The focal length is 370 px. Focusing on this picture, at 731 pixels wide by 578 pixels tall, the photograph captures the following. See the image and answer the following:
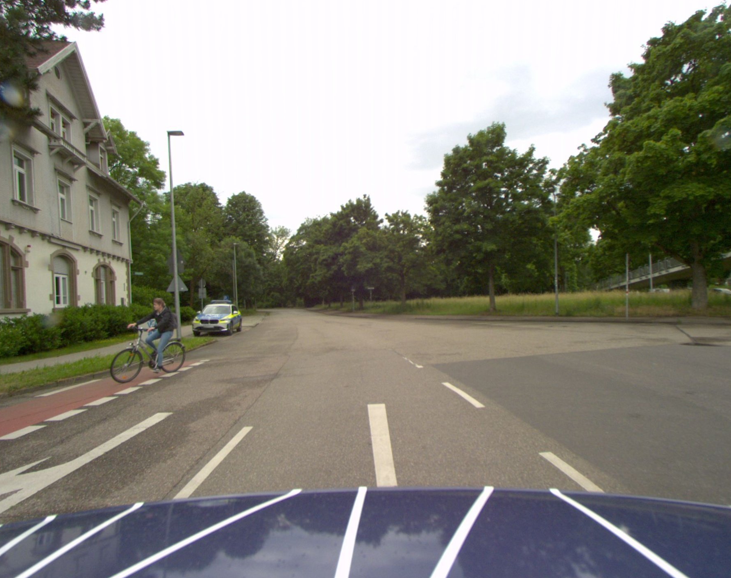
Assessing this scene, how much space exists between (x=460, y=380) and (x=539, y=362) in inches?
103

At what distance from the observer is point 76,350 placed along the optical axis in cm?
1373

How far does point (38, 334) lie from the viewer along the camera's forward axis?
12.2m

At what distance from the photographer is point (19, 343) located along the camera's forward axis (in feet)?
36.9

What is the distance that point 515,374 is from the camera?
24.1ft

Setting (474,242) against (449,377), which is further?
(474,242)

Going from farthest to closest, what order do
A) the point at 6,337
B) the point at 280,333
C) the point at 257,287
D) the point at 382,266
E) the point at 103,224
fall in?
1. the point at 257,287
2. the point at 382,266
3. the point at 103,224
4. the point at 280,333
5. the point at 6,337

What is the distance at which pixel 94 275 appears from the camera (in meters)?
20.7

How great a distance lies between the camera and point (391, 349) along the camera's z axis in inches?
453

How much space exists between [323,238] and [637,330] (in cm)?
4467

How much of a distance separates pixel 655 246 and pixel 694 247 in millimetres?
1595

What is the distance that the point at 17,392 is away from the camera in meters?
7.31

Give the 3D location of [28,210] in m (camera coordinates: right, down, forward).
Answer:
(-13.55, -3.15, 15.04)

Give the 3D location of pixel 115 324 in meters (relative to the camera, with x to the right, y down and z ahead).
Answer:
(-11.46, 1.63, 17.00)

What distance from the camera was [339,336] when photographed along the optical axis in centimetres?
1643

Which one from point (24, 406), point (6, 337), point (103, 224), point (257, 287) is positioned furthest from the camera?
point (257, 287)

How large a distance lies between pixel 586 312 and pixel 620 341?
12.4 m

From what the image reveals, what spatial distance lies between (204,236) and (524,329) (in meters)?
31.3

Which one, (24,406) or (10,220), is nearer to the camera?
(24,406)

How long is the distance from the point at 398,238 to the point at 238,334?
1668 cm

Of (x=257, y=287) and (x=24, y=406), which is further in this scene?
(x=257, y=287)

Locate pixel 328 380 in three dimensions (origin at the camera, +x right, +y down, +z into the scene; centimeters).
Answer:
(-77, 188, 765)

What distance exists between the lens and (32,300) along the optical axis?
1522cm
